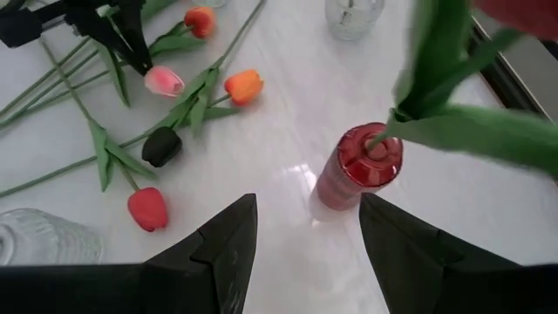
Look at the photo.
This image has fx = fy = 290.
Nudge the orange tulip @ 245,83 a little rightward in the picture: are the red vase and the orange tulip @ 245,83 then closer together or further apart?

closer together

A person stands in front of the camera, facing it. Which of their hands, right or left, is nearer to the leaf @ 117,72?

right

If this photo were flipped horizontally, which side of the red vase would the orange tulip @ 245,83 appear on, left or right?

right

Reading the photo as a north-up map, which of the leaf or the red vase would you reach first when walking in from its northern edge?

the leaf

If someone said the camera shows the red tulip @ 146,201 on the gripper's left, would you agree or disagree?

agree

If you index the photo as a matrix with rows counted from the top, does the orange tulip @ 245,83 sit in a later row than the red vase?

no

